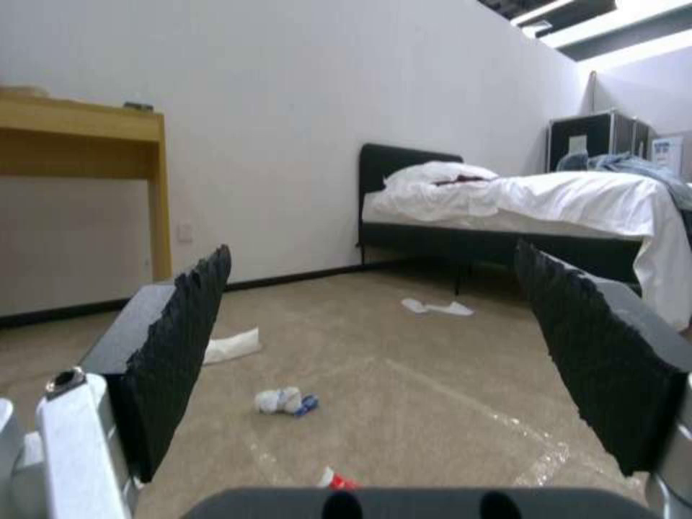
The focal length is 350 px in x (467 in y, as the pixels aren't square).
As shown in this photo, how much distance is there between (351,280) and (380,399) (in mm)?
1684

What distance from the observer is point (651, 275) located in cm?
145.4

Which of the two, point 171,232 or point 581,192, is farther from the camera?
point 171,232

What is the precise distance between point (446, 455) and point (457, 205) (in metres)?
1.609

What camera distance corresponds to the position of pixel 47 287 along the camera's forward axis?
1.878m

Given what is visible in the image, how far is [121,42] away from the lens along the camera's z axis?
1.990 meters

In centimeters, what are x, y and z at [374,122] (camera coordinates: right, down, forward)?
(25.2, -90.7, 311.1)

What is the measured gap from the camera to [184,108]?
2.213 metres

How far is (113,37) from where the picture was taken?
6.454 feet

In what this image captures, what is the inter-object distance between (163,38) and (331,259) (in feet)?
5.302

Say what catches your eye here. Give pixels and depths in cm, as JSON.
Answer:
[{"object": "wad", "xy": [282, 401], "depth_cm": 104.7}]

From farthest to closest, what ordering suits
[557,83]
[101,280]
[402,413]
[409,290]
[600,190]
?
[557,83]
[409,290]
[101,280]
[600,190]
[402,413]

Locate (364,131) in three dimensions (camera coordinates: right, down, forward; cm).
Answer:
(15.9, -83.4, 305.4)

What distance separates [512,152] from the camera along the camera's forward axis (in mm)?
4409

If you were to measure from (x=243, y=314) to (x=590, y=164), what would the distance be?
2.058 m

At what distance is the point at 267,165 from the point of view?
8.428ft

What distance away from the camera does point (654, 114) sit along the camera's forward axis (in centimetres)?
509.3

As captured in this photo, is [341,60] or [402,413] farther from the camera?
[341,60]
